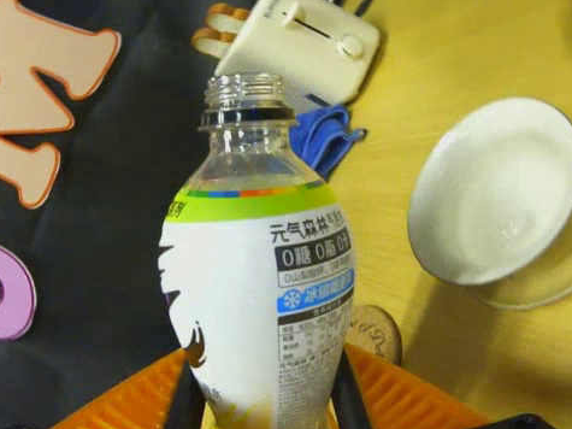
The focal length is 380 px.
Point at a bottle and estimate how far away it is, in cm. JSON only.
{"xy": [258, 269], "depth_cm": 8.7}
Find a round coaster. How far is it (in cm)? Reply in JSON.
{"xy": [558, 272], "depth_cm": 11.4}
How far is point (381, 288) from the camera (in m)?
0.242
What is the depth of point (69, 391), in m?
0.572
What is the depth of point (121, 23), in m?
0.605
